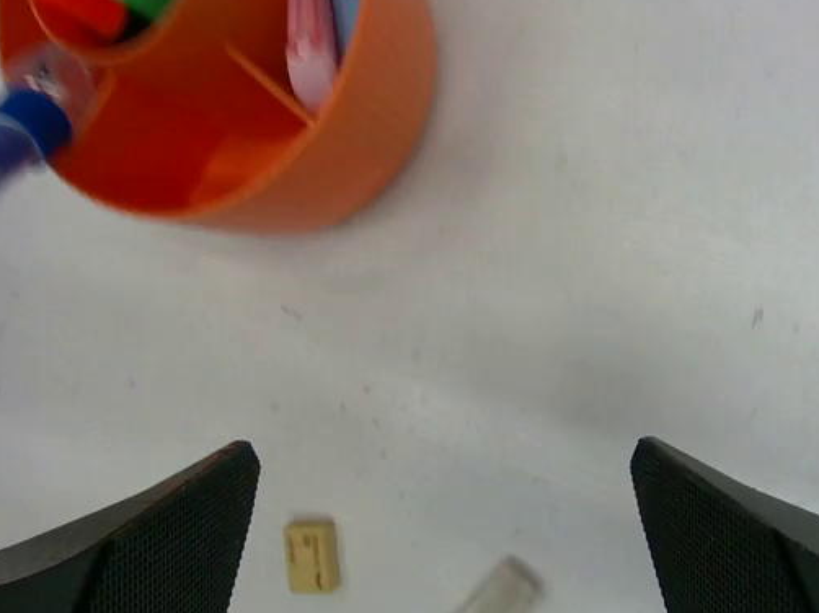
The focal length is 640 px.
Which way, and how far, should the hand shift sideways to be centered on the tan block?
(A) 0.064 m to the left
(B) 0.064 m to the right

(A) 0.064 m to the left

left or right for the round orange organiser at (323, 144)
(A) left
(B) right

(A) left

How far to go forward till I'm level with the tan block?
(A) 0.042 m
(B) 0.017 m
(C) 0.027 m

(A) 0.042 m

